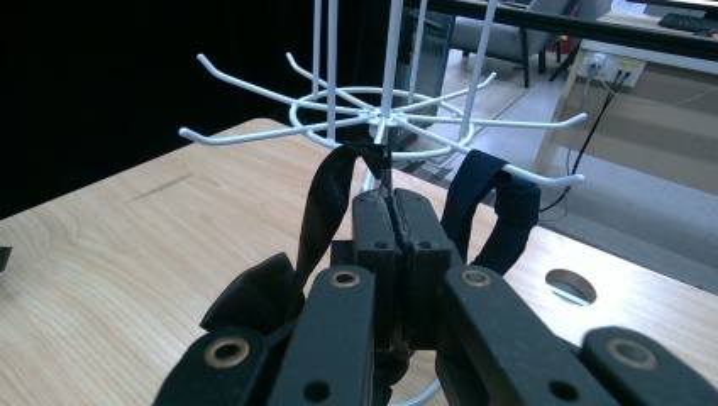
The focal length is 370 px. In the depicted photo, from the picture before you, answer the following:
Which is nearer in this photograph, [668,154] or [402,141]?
[668,154]

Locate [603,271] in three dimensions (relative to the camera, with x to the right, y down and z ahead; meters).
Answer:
(0.272, 0.076, 0.405)

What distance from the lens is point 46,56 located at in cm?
76.6

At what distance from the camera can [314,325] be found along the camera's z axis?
2.32 inches

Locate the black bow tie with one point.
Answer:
(500,210)

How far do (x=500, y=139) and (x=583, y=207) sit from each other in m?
0.665

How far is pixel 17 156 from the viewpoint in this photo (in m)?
0.794

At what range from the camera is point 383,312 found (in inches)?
3.23

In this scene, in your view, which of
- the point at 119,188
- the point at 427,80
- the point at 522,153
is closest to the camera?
the point at 119,188

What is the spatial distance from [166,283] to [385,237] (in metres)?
0.337

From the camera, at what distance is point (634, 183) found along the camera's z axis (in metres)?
1.821

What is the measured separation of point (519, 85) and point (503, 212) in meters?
3.193

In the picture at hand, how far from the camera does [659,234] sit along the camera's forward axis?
1518mm

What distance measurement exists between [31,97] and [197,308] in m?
0.769

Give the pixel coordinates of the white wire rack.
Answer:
(373, 115)

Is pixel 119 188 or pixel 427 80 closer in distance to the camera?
pixel 119 188

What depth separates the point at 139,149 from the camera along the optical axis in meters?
1.008

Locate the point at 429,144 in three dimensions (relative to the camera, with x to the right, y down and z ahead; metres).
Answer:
(0.391, -0.319, 2.025)

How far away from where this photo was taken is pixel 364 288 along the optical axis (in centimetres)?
6.8
